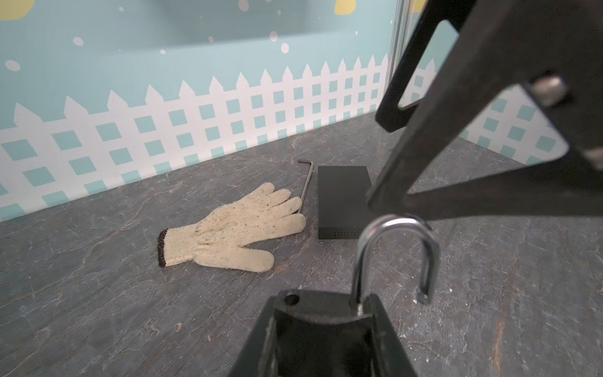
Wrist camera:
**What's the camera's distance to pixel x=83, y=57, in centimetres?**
41.6 cm

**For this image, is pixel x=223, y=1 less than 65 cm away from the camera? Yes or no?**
Yes

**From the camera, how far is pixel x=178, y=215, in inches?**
16.8 in

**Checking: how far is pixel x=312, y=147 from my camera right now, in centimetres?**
59.5 cm

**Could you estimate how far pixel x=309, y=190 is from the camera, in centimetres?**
46.2 cm

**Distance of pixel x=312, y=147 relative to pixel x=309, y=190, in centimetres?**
16.9 cm

